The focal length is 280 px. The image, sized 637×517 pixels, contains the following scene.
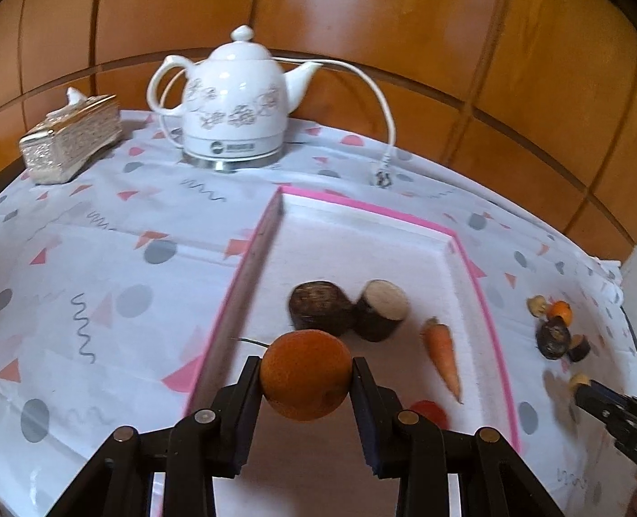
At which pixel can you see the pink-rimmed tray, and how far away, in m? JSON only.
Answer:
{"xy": [235, 287], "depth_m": 0.164}

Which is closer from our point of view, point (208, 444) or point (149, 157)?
point (208, 444)

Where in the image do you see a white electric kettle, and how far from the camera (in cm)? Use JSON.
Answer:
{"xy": [235, 110], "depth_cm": 28.7}

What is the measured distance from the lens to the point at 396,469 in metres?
0.06

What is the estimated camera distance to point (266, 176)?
32.5 centimetres

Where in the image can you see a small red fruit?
[429,411]

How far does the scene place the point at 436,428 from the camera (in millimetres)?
64

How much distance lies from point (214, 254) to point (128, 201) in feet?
0.48

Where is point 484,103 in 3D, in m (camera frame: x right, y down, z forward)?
(0.294, -0.284, 0.373)

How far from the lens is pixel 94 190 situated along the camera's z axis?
26.4 cm

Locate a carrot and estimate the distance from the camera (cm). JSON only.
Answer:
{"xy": [441, 355], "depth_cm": 16.9}

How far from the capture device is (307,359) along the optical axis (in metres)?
0.10

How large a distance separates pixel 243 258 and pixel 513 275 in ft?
1.14

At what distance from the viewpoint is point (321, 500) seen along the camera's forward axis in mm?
100

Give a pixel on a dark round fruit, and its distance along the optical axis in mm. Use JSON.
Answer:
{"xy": [316, 303], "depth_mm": 168}

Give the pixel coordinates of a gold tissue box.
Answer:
(72,137)

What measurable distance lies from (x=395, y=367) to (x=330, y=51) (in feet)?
1.50

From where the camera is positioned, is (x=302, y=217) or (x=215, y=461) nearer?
(x=215, y=461)

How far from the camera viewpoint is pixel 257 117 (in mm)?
305

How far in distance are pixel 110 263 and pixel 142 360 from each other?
0.10m

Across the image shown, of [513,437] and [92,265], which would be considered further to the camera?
[92,265]

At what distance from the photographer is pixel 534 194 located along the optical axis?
0.46 metres

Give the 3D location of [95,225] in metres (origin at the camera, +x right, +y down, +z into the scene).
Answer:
(-0.229, -0.042, 0.218)
